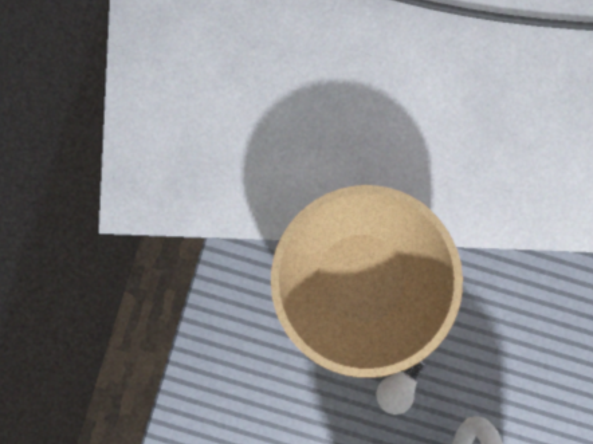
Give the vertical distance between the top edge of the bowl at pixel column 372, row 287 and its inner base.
48 mm.
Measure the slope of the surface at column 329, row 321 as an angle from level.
52 deg.
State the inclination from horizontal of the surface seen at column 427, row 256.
64 deg.
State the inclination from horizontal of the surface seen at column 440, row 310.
80 deg.
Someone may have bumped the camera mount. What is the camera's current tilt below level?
85 deg.
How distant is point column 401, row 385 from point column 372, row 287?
61 mm.
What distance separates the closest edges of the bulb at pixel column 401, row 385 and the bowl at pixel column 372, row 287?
15 mm.
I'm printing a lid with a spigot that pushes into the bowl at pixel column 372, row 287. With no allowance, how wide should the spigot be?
93 mm.
